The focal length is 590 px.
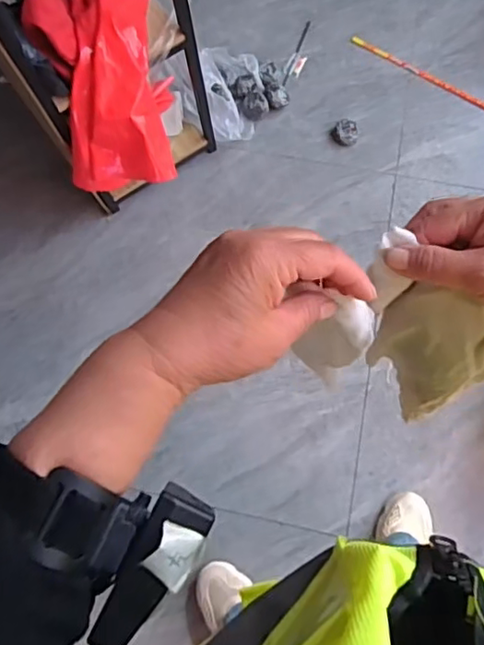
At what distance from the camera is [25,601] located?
255mm

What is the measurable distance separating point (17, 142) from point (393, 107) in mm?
965

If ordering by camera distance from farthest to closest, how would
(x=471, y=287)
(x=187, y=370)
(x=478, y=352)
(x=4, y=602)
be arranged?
(x=478, y=352)
(x=471, y=287)
(x=187, y=370)
(x=4, y=602)

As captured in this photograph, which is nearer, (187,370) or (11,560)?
(11,560)

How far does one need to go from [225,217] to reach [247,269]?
1082 mm

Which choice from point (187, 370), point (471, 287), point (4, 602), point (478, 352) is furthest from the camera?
point (478, 352)

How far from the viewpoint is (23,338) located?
1.347 metres

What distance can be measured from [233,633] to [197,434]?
925 mm

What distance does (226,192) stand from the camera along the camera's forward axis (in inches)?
53.50

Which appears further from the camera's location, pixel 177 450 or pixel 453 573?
pixel 177 450

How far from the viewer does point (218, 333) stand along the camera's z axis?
0.285 meters

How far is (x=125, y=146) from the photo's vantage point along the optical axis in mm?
998

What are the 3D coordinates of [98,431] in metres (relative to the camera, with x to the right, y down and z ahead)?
(-0.063, 0.046, 0.272)

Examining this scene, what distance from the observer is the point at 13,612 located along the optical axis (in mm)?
251

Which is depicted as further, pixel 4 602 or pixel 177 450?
pixel 177 450

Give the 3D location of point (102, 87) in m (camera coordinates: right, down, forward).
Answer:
(-0.231, -0.390, 0.934)

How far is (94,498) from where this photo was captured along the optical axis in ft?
0.885

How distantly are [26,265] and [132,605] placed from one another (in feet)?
3.912

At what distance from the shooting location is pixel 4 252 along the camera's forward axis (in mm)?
1346

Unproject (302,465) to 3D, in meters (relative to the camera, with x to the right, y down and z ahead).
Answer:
(0.123, 0.277, 1.234)

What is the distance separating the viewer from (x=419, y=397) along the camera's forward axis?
43.1cm

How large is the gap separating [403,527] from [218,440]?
15.05 inches

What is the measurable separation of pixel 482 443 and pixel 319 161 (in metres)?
0.710
